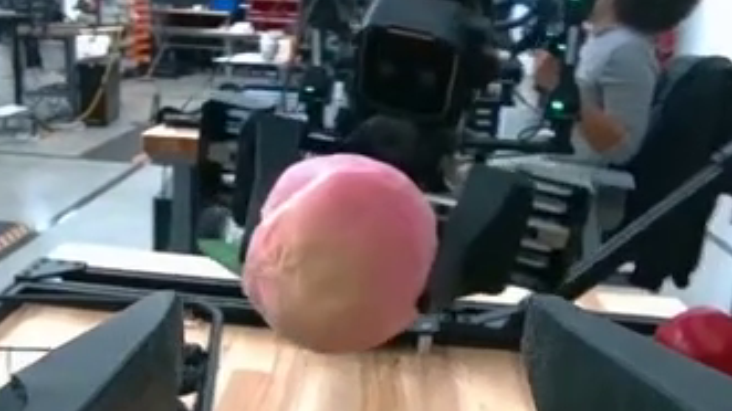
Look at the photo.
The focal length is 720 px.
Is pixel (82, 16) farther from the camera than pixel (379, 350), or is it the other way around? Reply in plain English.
Pixel (82, 16) is further away.
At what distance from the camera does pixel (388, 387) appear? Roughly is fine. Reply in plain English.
It's about 0.6 metres away.
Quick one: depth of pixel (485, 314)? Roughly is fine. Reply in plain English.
About 0.7 metres from the camera.
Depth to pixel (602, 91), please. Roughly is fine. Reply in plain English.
Roughly 1.8 metres from the viewpoint.
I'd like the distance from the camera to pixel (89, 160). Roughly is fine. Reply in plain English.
About 4.6 metres from the camera.
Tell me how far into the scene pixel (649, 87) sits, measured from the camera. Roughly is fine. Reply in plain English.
1.8 metres.
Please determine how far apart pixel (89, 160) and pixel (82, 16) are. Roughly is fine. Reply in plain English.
Somewhere around 1.3 metres.
